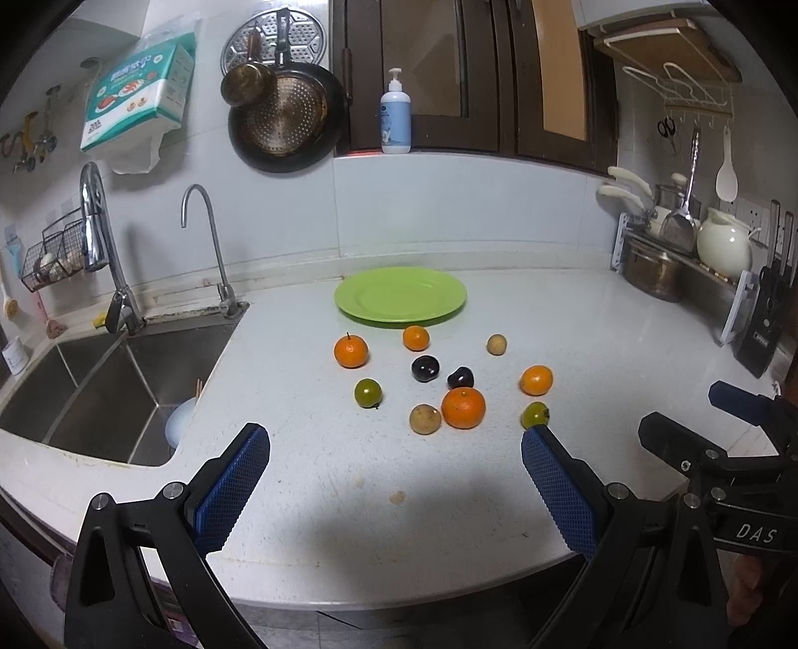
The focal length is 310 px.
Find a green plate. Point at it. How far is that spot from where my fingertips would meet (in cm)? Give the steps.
Where the fingertips would meet: at (395, 418), depth ≈ 13.1 cm
Green plate: at (400, 294), depth ≈ 52.7 cm
Forward = object depth - fingertip depth = 52.7 - 13.1 = 39.6 cm
Right of the fingertips ≈ 0.8 cm
Down from the fingertips ≈ -11.2 cm
Total distance = √(forward² + right² + down²) = √(39.6² + 0.8² + (-11.2)²) = 41.2 cm
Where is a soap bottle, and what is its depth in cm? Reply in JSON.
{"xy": [394, 104], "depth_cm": 45.4}
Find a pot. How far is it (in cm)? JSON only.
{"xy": [649, 269], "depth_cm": 52.4}
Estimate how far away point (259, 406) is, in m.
0.307
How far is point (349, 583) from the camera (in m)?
0.157
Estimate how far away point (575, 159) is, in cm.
59.0
